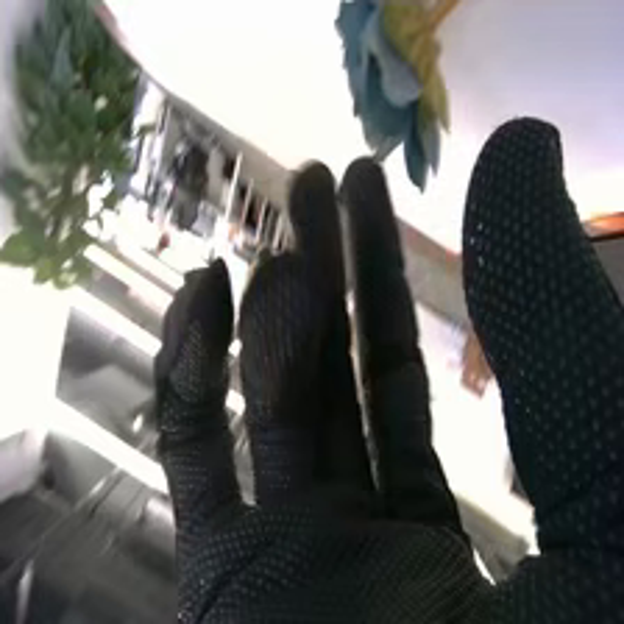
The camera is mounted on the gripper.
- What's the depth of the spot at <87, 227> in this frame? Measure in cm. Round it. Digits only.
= 263
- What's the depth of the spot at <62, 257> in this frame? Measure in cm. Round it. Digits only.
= 261
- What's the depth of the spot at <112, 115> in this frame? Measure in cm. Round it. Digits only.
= 249
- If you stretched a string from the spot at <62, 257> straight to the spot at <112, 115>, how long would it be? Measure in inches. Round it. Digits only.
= 32
